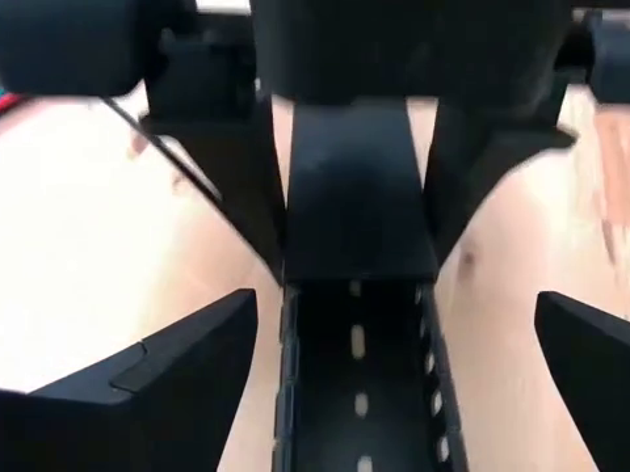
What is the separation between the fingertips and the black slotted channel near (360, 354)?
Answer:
0.04 meters
